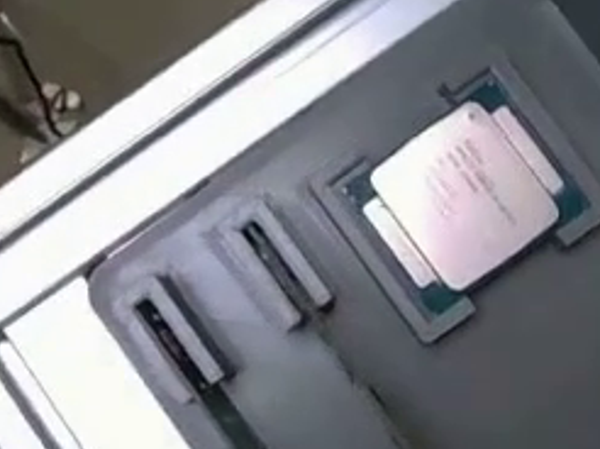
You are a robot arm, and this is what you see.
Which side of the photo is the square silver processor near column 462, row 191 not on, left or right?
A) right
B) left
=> B
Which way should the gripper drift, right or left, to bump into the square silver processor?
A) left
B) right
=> B
